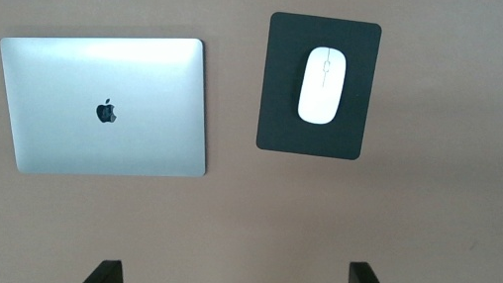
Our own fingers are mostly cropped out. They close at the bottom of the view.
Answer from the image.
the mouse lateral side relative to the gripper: Right.
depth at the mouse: 55 cm.
